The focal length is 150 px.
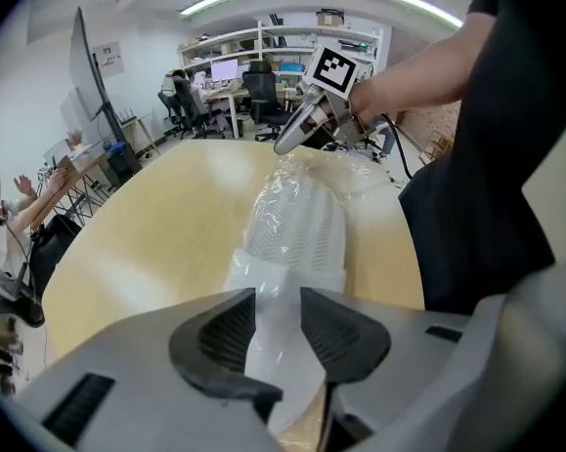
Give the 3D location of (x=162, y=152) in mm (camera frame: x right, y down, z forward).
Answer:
(-2051, -1239, 1916)

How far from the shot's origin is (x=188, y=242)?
0.567 feet

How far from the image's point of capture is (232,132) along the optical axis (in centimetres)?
212.8

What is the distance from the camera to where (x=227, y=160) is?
0.985 feet

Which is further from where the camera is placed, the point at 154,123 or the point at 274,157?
the point at 154,123

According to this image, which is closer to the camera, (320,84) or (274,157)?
(320,84)

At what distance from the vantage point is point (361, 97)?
17.2cm

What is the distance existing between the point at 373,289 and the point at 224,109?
2.796 meters

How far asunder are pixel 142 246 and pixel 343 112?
36.2cm

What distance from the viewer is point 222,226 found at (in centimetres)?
19.1

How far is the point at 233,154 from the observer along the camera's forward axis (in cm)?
31.8

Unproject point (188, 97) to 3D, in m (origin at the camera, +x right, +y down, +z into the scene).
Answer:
(-1.275, -1.741, 1.364)

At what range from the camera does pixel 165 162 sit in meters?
0.301

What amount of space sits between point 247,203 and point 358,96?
0.248 meters

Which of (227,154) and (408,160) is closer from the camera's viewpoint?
(227,154)

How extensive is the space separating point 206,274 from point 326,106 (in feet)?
0.931

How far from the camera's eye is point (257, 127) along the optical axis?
2.376 metres

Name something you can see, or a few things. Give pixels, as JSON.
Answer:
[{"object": "bagged shoe", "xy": [295, 228]}]
